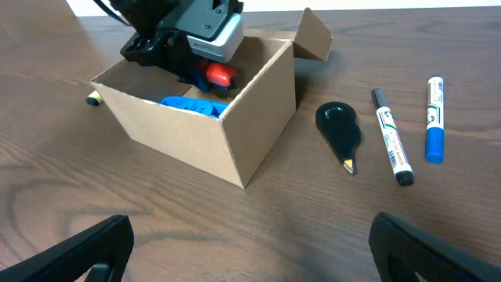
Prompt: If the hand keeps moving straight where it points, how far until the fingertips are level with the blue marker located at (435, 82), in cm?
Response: 23.9 centimeters

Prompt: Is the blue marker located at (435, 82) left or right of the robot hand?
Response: Right

